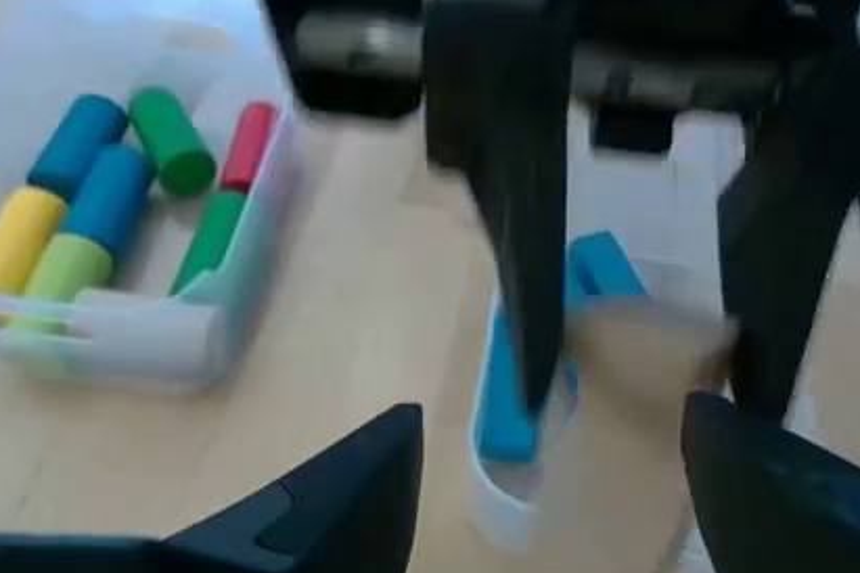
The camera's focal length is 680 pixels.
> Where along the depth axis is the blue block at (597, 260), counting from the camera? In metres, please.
It's roughly 0.355 metres from the lens.
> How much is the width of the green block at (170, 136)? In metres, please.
It measures about 0.028 metres.
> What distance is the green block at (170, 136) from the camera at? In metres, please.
Somewhere near 0.359 metres.
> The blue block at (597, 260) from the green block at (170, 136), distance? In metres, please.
0.236 metres
